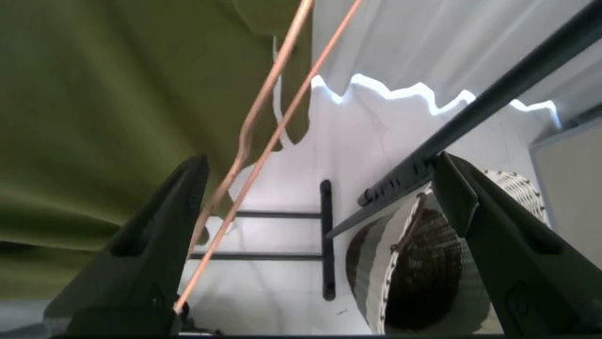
depth of pixel 535,155
Report lengths in centimetres. Leave out the unit. 125.9
In this picture, how far from the camera is pixel 316,167? Report lengths in centimetres. Leave out the unit. 114.3
does pixel 509,45 sit further than 43 cm away from the lens Yes
So how far away from us is pixel 492,61 in this picture? Report lengths in centimetres. Leave out the unit. 102.3
